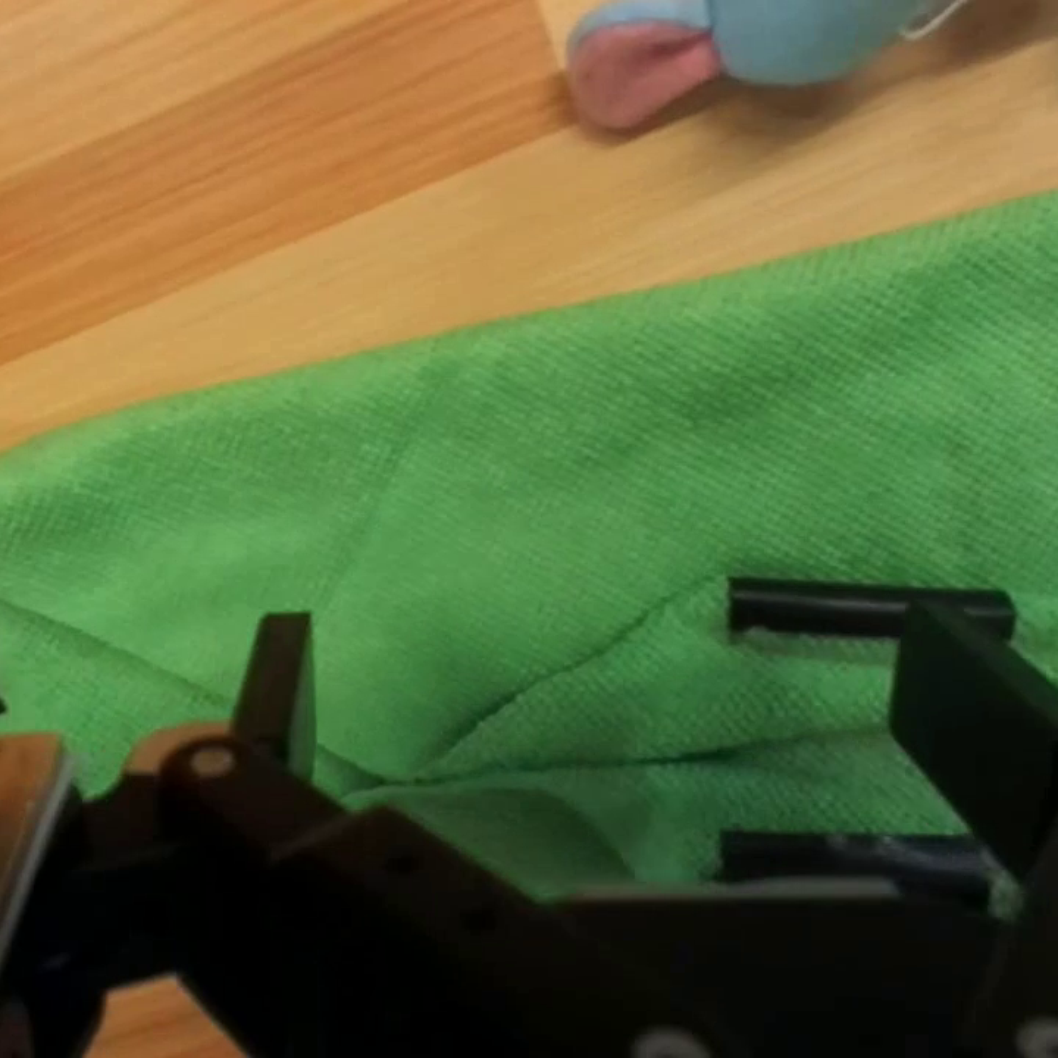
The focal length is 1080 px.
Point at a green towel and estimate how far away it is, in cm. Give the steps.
Position in the image: (670, 441)
Opposite edges: (595, 302), (721, 831)
Size in the image = sqrt((721 - 595)^2 + (831 - 302)^2) = 544 px
Real size: about 11.0 cm
Depth = focal length * real size / size in the image = 1080 * 11.0 / 544 = 21.8 cm
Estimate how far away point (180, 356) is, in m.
0.227
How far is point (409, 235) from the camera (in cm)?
22.3
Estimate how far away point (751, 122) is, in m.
0.212
